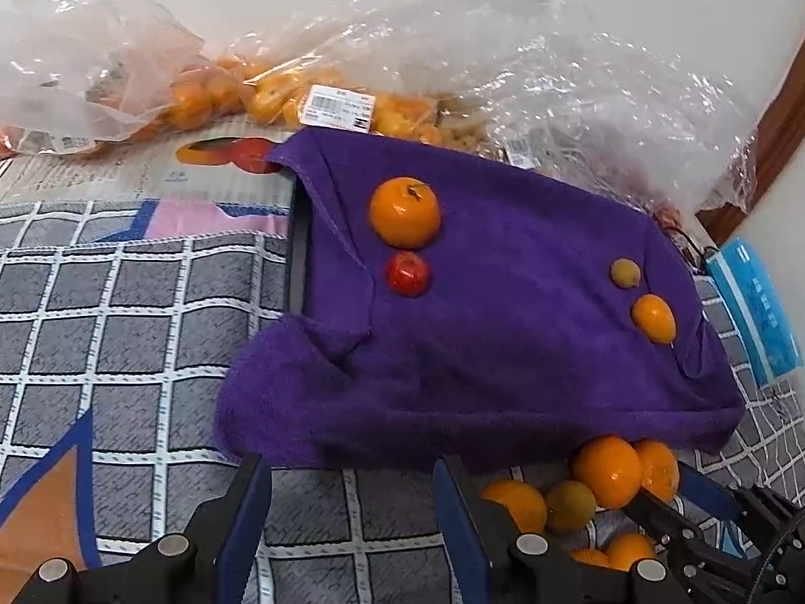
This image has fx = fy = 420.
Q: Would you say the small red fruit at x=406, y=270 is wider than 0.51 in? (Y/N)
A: Y
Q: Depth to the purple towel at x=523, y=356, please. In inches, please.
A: The camera is 8.9 in from the purple towel at x=523, y=356.
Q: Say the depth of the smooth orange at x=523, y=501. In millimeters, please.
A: That's 158 mm.
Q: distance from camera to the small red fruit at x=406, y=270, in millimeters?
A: Estimated at 218 mm.
